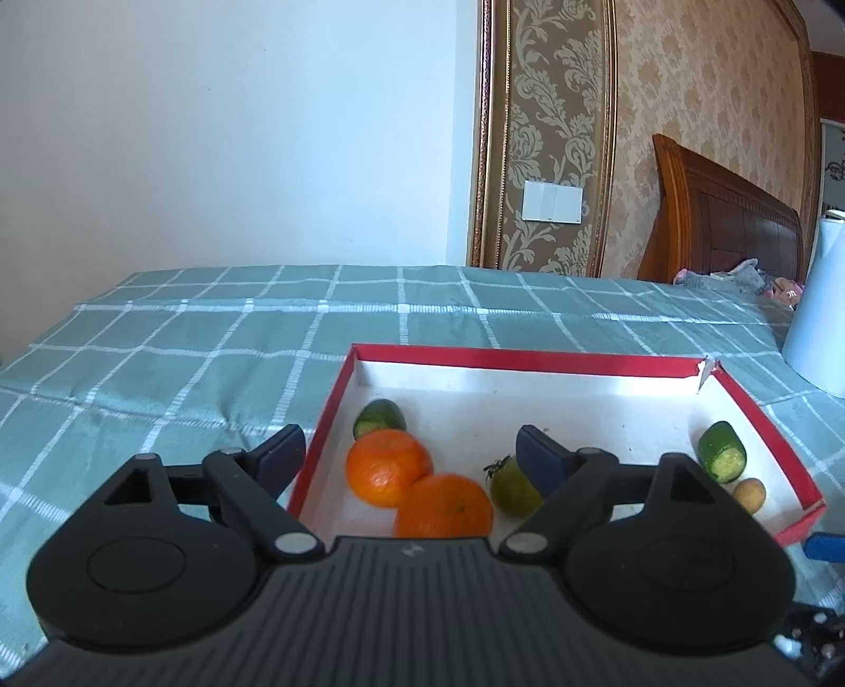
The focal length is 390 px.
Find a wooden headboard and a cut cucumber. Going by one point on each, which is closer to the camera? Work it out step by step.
Wooden headboard: pixel (714, 220), depth ≈ 97.4 cm
Cut cucumber: pixel (379, 414), depth ≈ 22.2 cm
Compare the depths: 22.2 < 97.4
Answer: cut cucumber
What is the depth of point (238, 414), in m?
0.25
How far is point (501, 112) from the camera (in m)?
0.69
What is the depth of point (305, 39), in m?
0.60
